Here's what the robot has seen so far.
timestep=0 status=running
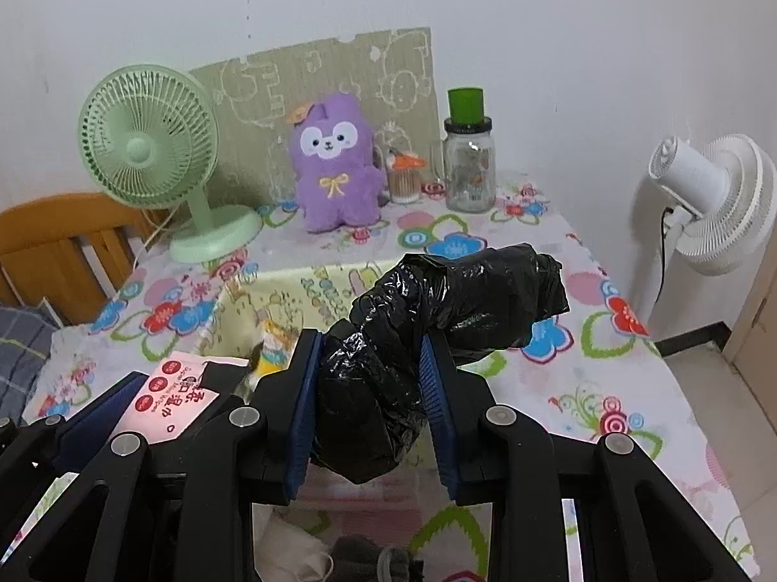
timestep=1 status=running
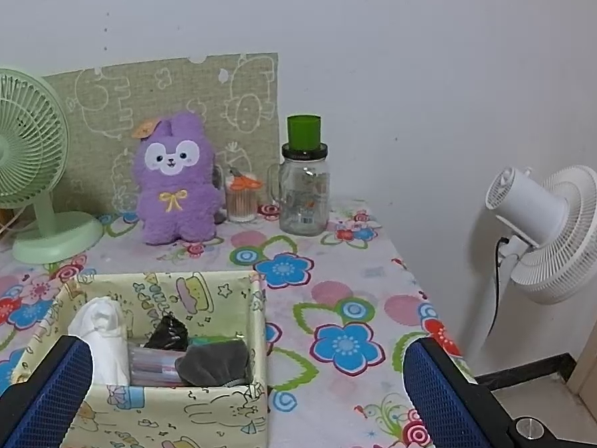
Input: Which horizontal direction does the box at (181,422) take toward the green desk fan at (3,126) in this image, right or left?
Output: left
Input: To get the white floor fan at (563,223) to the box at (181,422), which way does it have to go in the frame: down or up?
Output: down
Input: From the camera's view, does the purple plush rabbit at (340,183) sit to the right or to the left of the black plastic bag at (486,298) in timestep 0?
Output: left
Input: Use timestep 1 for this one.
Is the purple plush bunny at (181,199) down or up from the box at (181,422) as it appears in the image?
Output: up
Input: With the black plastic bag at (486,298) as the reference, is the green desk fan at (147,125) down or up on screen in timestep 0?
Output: up
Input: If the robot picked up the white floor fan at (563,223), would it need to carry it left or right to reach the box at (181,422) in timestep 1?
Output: left
